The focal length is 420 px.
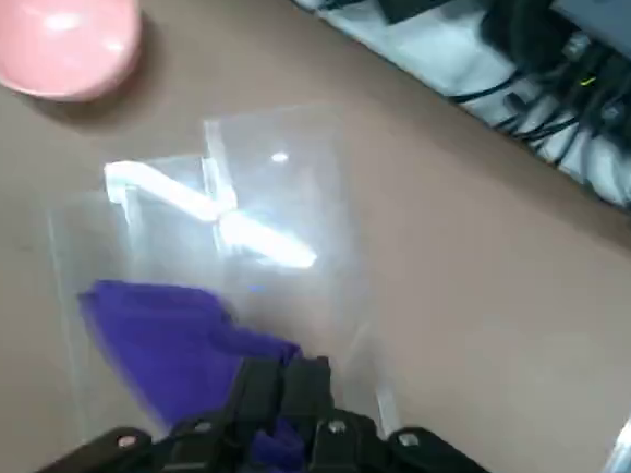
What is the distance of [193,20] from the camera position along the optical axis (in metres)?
0.401

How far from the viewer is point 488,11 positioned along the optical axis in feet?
1.171

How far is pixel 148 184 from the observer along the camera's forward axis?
384mm

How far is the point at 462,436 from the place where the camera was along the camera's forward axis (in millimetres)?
379

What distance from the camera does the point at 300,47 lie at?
0.404m

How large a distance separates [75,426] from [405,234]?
1.112 feet

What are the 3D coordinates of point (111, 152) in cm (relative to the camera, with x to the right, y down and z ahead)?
(-18.7, -7.7, 38.4)

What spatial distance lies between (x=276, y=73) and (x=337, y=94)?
0.199 ft

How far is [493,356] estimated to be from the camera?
38.5 centimetres

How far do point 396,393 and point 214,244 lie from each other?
0.214 meters

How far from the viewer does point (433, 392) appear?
0.380 metres

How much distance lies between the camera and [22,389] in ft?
1.173

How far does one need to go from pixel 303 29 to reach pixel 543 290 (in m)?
0.334

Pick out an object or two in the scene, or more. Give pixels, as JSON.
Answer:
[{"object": "clear rack", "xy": [276, 199]}, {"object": "purple towel", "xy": [168, 337]}]

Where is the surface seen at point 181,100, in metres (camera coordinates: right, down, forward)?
(-0.125, -0.126, 0.393)

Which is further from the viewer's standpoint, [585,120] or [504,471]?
[504,471]
